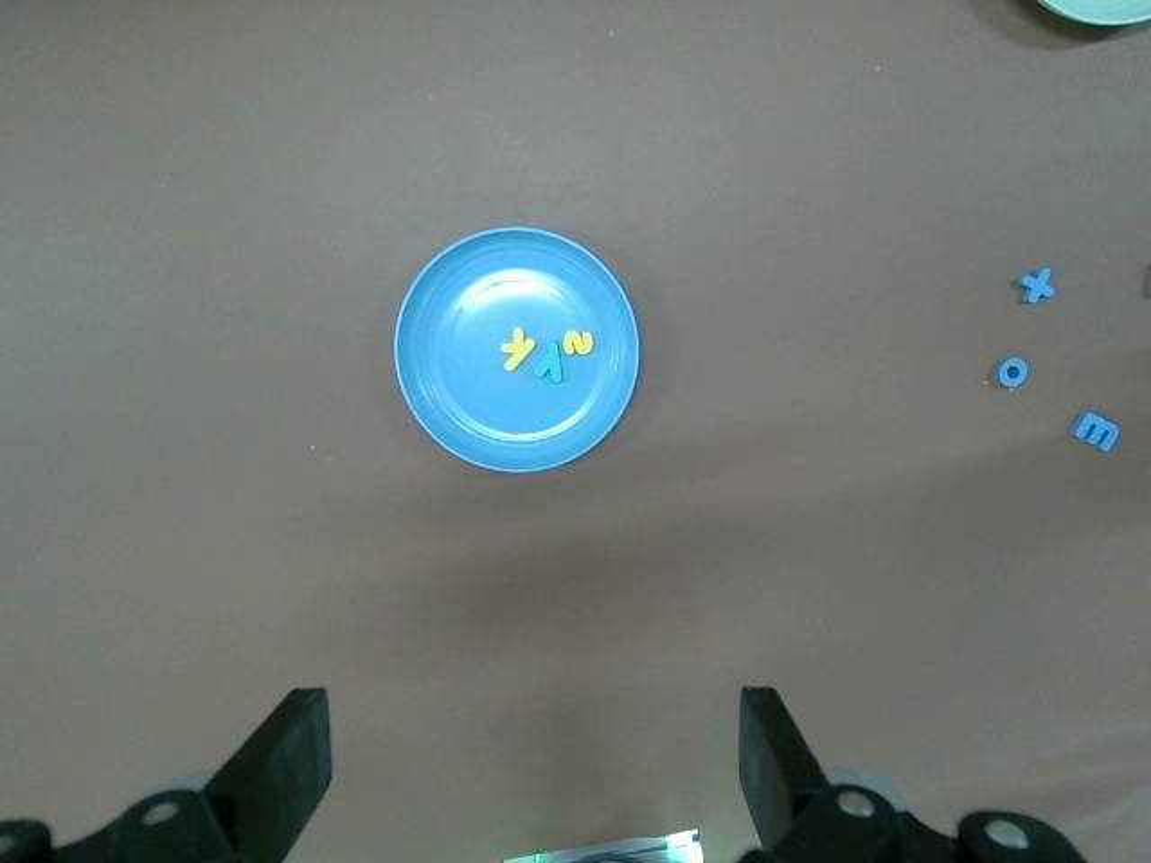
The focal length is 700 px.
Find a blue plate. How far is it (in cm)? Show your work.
Pixel: (517, 337)
Edge pixels: (430, 263), (603, 436)
Apparent size = sqrt((603 - 430)^2 + (436 - 263)^2) = 245 px
True size: about 19.8 cm
Distance from the camera = focal length * true size / apparent size = 700 * 19.8 / 245 = 56.6 cm
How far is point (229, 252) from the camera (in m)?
0.57
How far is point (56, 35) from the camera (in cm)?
53.3
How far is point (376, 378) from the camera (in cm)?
59.0
